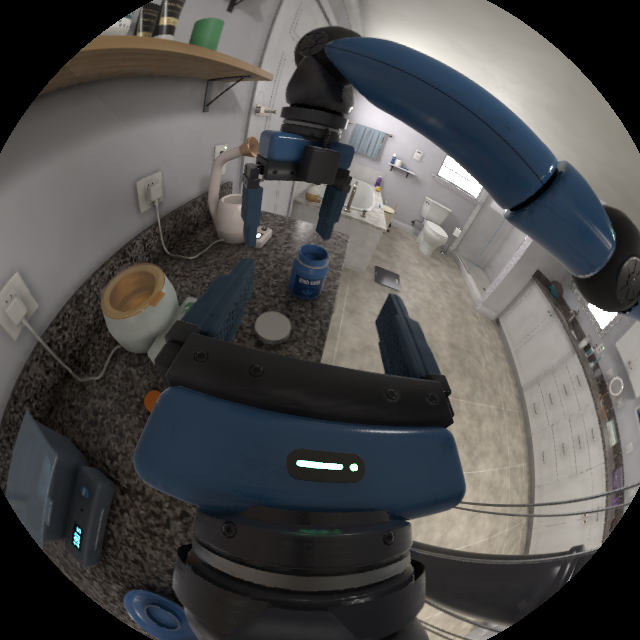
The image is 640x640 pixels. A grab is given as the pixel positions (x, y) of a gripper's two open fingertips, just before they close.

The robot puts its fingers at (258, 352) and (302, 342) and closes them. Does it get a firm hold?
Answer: No

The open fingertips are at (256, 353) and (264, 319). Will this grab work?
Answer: No

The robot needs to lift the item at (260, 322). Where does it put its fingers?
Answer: [[250, 326], [295, 332]]

